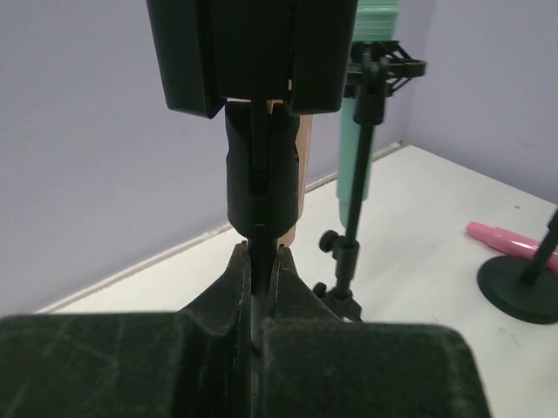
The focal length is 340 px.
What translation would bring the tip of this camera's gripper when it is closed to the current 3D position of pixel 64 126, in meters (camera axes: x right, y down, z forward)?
(-0.233, -0.114, 0.223)

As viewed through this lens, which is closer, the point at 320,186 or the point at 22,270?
the point at 22,270

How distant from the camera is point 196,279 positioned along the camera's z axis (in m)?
0.488

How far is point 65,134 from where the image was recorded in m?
0.377

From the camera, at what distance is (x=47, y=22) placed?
32.2 cm

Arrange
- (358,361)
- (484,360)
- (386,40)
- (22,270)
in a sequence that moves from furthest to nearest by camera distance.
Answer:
(22,270)
(484,360)
(386,40)
(358,361)

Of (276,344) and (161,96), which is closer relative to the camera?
(276,344)

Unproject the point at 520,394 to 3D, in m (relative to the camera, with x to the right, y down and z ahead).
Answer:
(0.251, 0.190, 0.355)

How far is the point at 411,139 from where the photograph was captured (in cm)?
84.5

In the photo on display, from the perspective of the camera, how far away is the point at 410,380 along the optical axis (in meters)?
0.030

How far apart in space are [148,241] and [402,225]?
412 millimetres

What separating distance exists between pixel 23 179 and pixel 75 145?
0.213 ft

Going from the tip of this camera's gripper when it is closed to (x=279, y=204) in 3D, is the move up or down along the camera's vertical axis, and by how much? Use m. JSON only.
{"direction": "up", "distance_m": 0.022}

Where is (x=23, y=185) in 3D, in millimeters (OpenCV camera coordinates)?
(-285, -31, 374)

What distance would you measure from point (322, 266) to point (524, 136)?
48.9cm

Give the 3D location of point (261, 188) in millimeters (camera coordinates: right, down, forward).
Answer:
(-6, -7, 102)

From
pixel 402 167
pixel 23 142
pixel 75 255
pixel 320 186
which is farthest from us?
pixel 402 167

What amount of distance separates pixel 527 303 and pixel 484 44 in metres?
0.492

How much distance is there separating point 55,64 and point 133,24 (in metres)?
0.091

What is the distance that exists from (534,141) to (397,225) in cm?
33.0

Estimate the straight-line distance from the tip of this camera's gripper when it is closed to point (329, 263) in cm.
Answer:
37.3

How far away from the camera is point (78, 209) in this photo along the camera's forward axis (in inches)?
16.76

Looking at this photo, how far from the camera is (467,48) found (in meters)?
0.668

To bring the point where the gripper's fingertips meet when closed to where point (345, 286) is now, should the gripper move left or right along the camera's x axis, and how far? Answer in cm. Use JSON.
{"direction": "right", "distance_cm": 6.7}

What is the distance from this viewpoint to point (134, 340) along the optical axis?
32mm

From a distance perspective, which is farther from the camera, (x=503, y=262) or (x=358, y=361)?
(x=503, y=262)

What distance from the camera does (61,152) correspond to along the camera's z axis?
1.257ft
